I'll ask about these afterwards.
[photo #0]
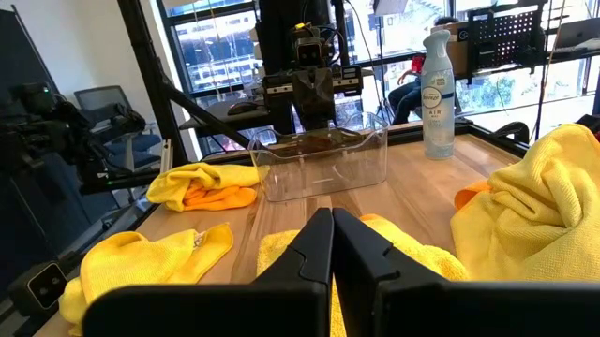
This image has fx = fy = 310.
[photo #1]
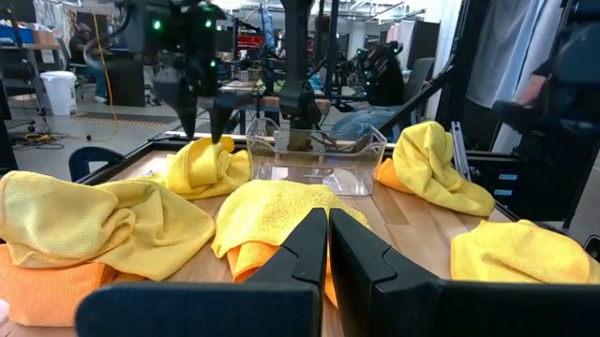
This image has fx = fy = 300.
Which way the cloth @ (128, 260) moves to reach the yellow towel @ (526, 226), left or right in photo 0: right.
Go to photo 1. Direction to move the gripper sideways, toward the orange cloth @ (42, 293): left.
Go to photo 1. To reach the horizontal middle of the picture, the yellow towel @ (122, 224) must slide right.
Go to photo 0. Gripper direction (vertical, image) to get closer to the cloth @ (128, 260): down.
